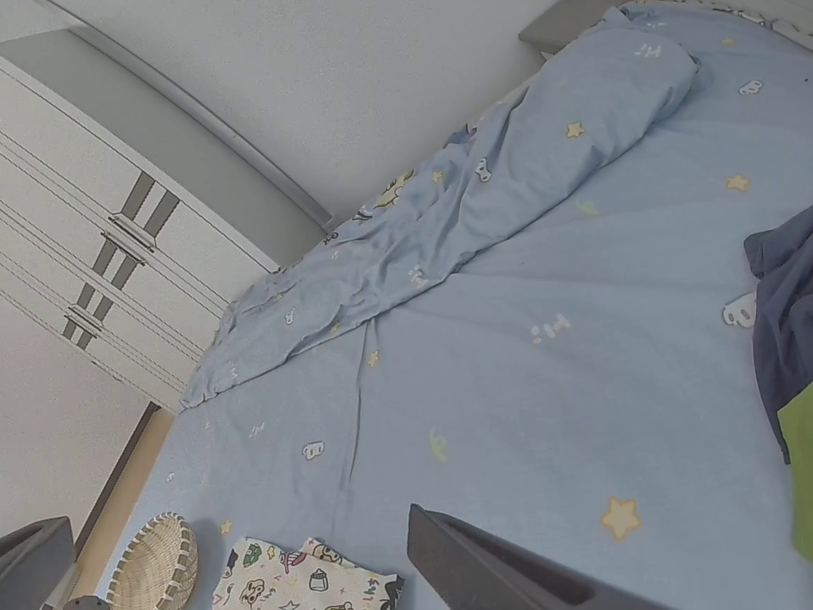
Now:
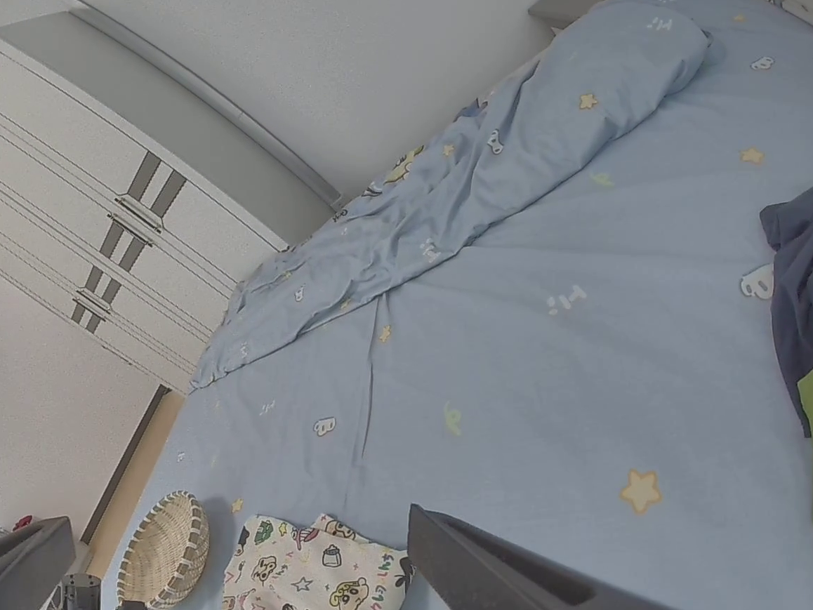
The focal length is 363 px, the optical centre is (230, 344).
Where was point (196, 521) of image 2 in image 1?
[185, 543]
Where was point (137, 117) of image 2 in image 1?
[132, 137]
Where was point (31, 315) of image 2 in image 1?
[22, 329]
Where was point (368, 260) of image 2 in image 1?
[358, 285]
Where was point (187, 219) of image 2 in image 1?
[179, 239]
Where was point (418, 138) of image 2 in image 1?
[408, 162]
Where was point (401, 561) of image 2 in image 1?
[387, 586]
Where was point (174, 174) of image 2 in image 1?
[168, 195]
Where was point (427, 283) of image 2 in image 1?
[414, 310]
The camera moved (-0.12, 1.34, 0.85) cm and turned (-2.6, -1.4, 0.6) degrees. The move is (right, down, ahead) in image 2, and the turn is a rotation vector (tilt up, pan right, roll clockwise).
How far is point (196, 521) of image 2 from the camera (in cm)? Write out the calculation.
Same point in image 1: (185, 543)
Lens distortion: too large to triangulate
Estimated depth ~ 63.1 cm
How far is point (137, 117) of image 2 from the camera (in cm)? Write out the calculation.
Same point in image 1: (132, 137)
Lens distortion: too large to triangulate
Estimated depth ~ 121.4 cm
